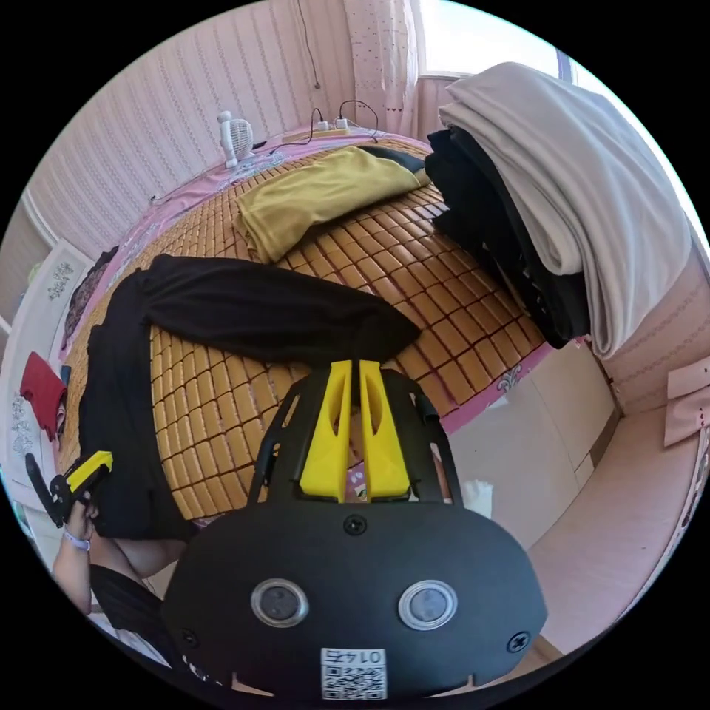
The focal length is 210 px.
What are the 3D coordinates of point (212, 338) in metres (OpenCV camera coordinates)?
(-0.176, -0.029, 0.219)

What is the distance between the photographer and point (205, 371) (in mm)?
212

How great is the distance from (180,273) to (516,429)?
41.88 inches

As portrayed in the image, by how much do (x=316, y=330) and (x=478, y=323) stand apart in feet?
0.56

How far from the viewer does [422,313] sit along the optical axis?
20.5cm

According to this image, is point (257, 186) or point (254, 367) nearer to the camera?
point (254, 367)

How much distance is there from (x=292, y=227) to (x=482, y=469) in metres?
0.83

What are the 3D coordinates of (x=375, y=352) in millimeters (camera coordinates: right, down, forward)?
(18, -9, 191)

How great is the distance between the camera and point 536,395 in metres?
0.64

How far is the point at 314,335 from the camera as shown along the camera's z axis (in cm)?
20.3

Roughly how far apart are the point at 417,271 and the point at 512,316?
0.12 m

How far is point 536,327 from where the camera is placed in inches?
7.25

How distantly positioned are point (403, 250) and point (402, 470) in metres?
0.26

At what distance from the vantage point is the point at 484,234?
0.523 feet

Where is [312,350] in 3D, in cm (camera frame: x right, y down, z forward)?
(-4.2, -1.1, 20.0)

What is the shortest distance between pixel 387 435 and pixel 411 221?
0.31 m

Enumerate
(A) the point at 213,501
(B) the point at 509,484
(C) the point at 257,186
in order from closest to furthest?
(A) the point at 213,501 < (C) the point at 257,186 < (B) the point at 509,484

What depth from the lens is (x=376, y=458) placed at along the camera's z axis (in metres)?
0.07

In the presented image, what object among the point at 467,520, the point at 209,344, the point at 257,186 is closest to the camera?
the point at 467,520

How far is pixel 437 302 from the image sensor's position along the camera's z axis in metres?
0.21

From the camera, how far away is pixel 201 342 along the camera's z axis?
22.4 centimetres

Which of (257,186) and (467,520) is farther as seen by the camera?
(257,186)

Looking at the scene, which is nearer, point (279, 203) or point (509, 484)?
point (279, 203)
